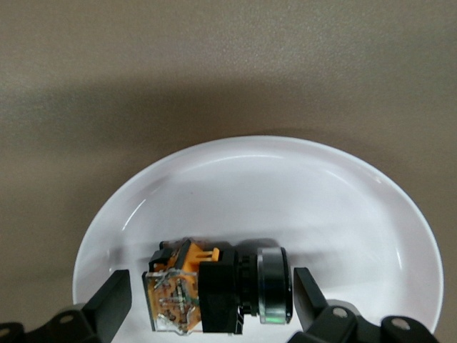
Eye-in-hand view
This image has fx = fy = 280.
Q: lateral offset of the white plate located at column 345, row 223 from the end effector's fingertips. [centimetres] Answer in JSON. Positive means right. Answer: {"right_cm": 7.0}
